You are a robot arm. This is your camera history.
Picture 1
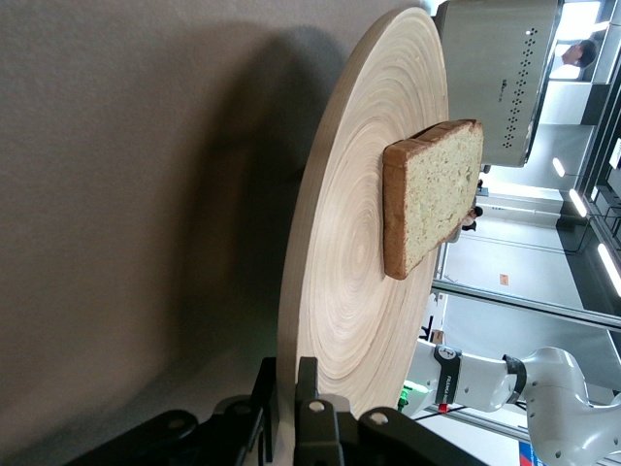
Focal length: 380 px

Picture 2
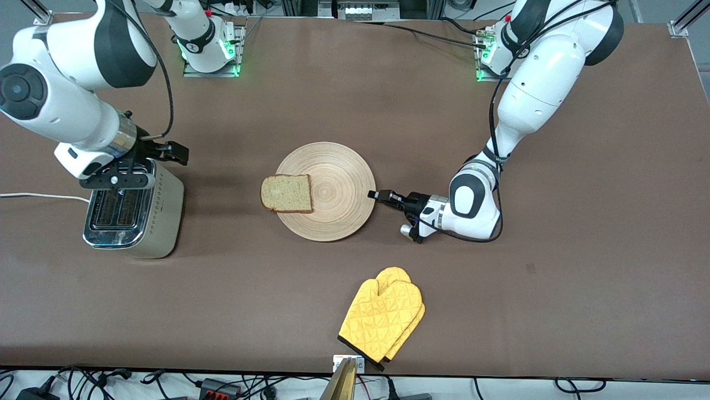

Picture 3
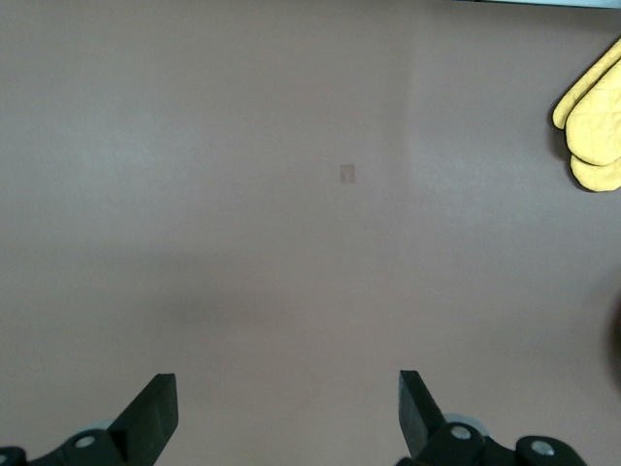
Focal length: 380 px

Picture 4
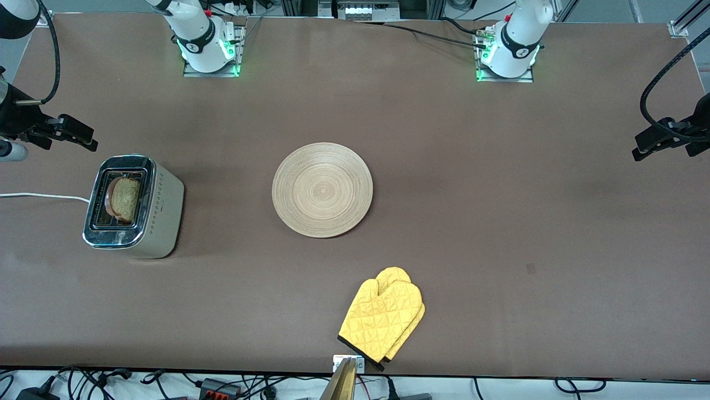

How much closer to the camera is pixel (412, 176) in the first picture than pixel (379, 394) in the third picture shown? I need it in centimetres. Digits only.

39.7

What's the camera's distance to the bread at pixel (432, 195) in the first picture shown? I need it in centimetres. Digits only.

25.6

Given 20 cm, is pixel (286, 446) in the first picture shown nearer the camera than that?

Yes.

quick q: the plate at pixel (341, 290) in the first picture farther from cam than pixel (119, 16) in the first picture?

Yes.

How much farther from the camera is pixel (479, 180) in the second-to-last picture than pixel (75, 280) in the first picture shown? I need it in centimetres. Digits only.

49.6

